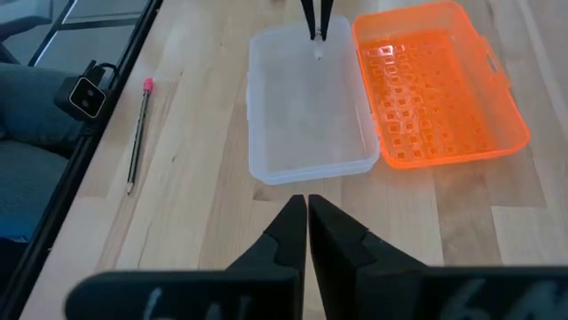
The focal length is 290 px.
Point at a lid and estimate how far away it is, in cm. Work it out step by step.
Position in the image: (312, 133)
Edge pixels: (247, 108), (365, 92)
Apparent span = sqrt((365 - 247)^2 + (108 - 92)^2) = 119 px
Real span ≈ 14.8 cm
Depth = focal length * real span / apparent span = 290 * 14.8 / 119 = 36.1 cm
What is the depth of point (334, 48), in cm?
39.5
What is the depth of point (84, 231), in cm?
34.0
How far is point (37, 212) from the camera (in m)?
0.359
